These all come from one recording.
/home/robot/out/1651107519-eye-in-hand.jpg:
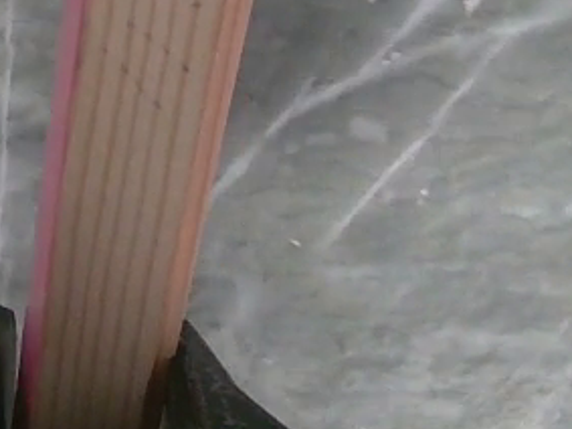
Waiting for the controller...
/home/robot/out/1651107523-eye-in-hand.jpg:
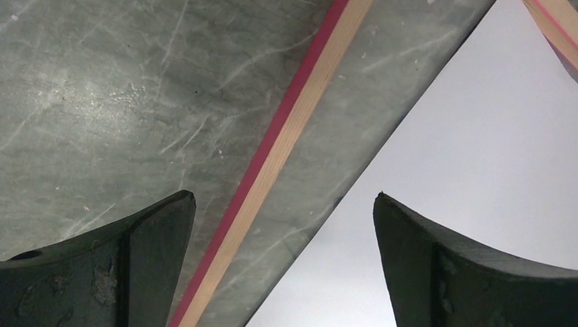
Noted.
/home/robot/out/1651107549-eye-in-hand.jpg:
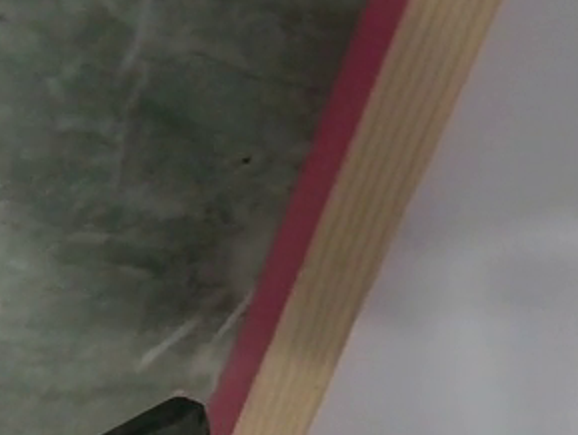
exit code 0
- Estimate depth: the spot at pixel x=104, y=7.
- 14.9 centimetres.
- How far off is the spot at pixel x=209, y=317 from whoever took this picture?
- 17.7 centimetres.
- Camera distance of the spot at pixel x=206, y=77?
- 15.6 centimetres.
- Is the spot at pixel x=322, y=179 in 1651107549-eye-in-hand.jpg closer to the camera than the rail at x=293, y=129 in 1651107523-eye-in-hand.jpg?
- Yes.
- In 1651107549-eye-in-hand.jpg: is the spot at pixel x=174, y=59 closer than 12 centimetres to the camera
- No.
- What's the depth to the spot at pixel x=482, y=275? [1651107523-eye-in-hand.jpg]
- 6.2 centimetres.
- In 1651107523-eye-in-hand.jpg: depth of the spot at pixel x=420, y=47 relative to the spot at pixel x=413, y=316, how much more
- 13.5 centimetres.
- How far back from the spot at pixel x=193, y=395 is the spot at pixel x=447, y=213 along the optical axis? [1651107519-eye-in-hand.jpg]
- 10.2 centimetres.
